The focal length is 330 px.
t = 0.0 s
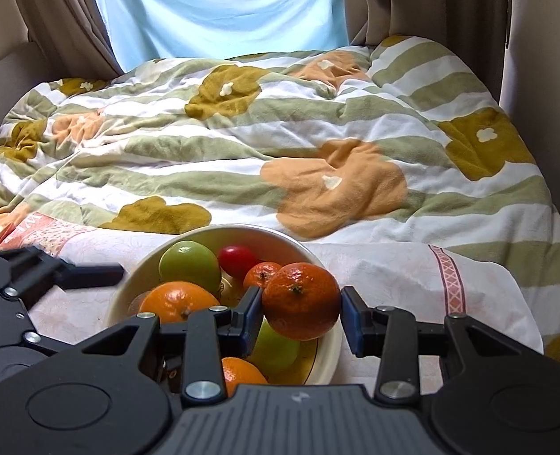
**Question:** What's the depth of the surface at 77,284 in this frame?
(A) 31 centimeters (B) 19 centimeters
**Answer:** B

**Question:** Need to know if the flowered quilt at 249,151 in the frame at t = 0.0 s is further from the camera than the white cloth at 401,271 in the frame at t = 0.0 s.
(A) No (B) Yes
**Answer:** B

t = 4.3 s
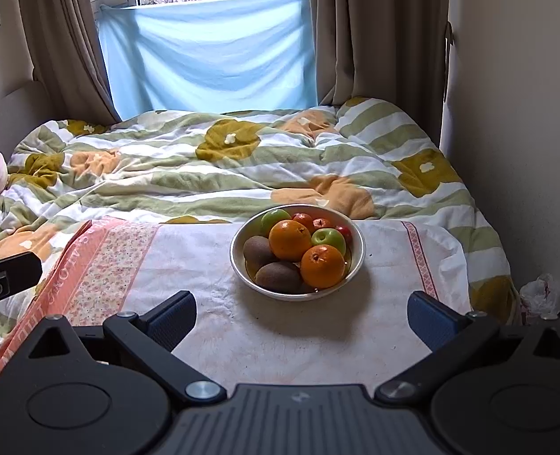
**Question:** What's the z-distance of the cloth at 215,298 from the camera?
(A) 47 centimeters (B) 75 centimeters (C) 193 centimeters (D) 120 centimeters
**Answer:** A

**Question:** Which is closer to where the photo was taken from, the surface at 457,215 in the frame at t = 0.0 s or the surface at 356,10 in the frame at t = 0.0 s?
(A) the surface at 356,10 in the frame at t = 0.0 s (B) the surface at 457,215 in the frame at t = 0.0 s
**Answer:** B

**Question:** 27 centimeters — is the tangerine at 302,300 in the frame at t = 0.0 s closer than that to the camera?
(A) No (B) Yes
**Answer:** B

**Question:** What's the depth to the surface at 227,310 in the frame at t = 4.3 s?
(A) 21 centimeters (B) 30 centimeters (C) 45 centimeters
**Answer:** C

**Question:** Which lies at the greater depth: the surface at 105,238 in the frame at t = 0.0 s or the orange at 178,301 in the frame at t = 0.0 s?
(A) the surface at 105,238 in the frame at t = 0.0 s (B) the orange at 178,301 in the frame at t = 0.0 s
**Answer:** A

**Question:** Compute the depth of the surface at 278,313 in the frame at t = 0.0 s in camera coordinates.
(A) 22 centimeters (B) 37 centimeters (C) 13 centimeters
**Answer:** C

